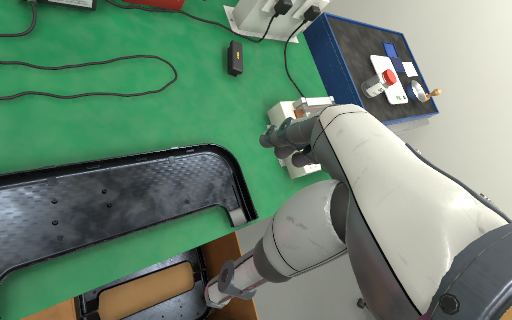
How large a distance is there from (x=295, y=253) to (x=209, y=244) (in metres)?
1.163

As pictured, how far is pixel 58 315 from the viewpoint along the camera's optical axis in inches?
26.49

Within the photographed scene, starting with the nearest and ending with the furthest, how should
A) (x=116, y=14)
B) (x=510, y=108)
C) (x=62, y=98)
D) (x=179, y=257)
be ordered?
(x=62, y=98) → (x=116, y=14) → (x=179, y=257) → (x=510, y=108)

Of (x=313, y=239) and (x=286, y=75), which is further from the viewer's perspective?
(x=286, y=75)

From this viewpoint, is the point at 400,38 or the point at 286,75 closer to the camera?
the point at 286,75

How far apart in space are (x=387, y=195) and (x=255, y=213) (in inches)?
20.82

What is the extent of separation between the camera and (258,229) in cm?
151.9

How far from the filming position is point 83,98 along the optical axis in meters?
0.498

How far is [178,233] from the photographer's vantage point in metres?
0.518

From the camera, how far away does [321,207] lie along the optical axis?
0.096 m

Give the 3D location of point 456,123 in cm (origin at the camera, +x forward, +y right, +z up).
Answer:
(158.9, 117.5, 21.4)

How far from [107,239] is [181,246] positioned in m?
0.128

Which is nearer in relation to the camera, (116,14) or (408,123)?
(116,14)

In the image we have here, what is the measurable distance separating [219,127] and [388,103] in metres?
0.773

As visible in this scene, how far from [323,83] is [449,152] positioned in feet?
3.653

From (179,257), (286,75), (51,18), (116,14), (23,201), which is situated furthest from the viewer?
(179,257)

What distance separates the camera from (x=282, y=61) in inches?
34.11

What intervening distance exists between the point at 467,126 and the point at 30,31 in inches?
76.14

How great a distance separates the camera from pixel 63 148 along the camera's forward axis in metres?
0.456

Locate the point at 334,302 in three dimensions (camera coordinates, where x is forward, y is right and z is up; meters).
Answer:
(1.661, 0.481, -0.873)

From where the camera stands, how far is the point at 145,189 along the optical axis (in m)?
0.507

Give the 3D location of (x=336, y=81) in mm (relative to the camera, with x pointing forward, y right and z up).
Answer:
(1006, 299, 291)

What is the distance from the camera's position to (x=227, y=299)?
149 millimetres
